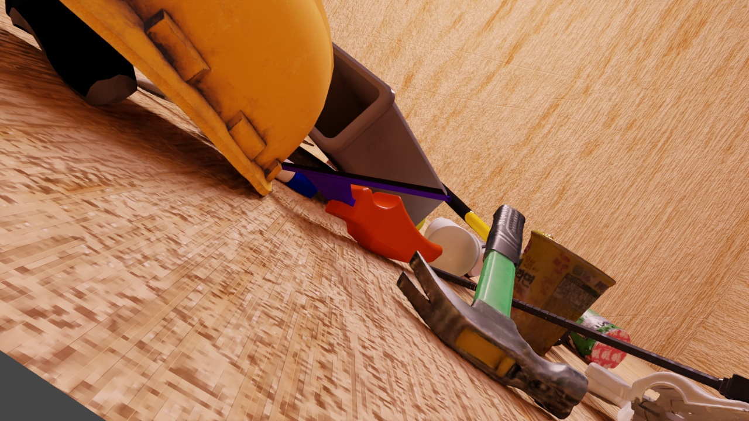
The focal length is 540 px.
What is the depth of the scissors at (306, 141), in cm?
58.3
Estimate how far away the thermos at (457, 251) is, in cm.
76.1
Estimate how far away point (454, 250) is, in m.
0.899
